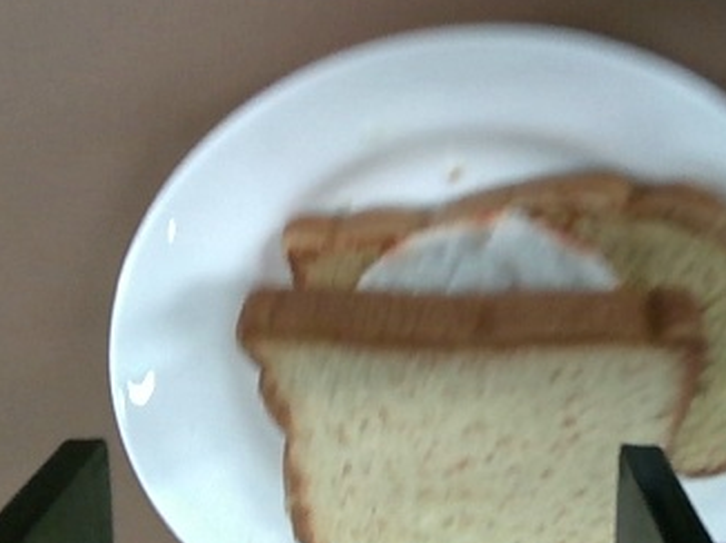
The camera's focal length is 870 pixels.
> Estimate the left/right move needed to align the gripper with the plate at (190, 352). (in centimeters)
Left: 6.2 cm
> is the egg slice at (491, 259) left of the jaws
No
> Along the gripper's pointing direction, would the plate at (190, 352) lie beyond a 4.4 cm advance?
Yes
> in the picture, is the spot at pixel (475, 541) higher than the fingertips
No
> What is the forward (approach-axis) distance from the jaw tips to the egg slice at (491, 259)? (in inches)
3.5 in
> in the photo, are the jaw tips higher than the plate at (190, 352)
No
